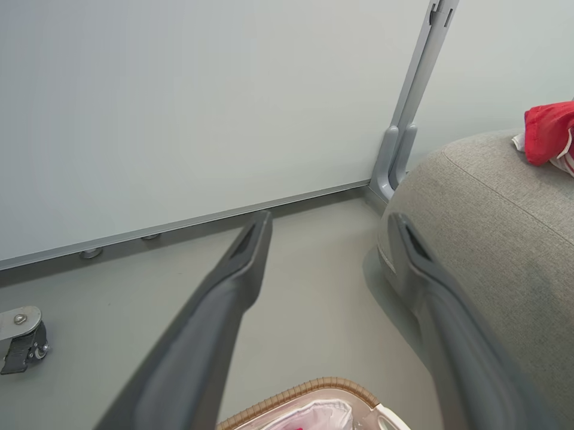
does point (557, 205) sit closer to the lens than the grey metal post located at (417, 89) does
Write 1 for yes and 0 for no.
1
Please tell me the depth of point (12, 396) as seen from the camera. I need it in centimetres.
It's 42.2 centimetres away.
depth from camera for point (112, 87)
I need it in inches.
I'd say 15.9 inches.
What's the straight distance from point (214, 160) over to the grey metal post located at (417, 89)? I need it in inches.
Just about 19.4 inches.
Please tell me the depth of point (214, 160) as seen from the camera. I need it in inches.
Around 21.3 inches.
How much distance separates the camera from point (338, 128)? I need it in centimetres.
It's about 61.9 centimetres away.
